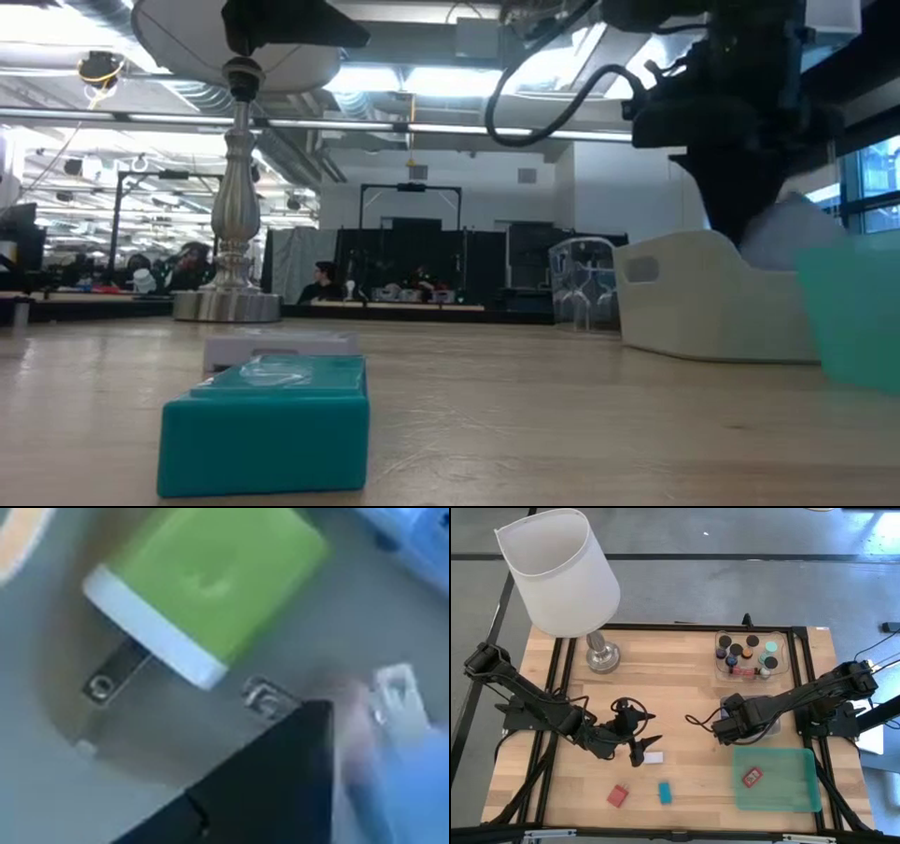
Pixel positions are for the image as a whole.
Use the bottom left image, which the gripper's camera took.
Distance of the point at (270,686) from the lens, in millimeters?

184 mm

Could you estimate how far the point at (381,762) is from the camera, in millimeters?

98 mm

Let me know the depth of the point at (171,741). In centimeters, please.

18.8 cm

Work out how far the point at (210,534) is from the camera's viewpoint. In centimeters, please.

14.1 cm

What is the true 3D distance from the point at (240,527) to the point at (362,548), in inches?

1.7 in

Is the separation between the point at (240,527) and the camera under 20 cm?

Yes

